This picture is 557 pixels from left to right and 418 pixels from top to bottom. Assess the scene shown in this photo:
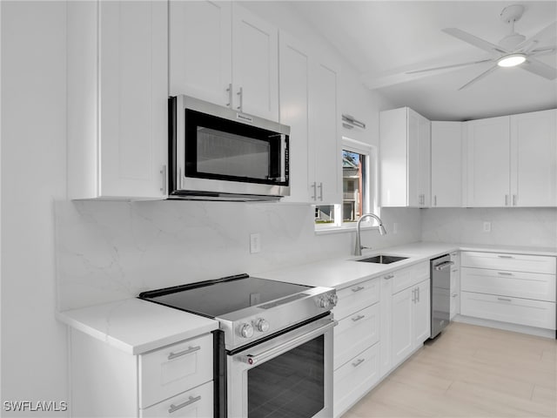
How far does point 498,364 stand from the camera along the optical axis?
3.13 meters

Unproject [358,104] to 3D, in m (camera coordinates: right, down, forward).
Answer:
(0.79, -1.03, 3.73)

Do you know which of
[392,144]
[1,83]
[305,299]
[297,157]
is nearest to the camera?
[1,83]

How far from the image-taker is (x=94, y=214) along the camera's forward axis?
1691mm

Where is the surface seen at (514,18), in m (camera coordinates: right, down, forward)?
(1.67, -1.35, 2.68)

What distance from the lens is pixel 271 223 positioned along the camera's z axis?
2.64 metres

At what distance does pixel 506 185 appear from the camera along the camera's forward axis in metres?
4.26

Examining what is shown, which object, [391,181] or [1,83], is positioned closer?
[1,83]

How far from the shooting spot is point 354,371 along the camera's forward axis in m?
2.36

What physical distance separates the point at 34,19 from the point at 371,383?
273 centimetres

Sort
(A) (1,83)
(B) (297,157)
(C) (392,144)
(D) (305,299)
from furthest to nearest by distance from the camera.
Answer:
(C) (392,144) > (B) (297,157) > (D) (305,299) > (A) (1,83)

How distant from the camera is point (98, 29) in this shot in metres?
1.39

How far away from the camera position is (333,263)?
2.96 meters

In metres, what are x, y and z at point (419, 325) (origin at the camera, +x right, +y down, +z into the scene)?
(1.22, 1.01, 3.29)

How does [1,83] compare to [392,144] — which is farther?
[392,144]

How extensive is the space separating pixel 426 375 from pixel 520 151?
276 cm

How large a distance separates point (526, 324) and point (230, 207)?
3.42 meters

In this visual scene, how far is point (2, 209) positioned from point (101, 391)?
786 millimetres

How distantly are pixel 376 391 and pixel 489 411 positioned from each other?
70cm

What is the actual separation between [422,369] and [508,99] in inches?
118

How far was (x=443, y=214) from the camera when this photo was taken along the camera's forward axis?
4988mm

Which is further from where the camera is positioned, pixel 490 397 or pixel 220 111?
pixel 490 397

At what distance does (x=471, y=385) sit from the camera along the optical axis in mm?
2762
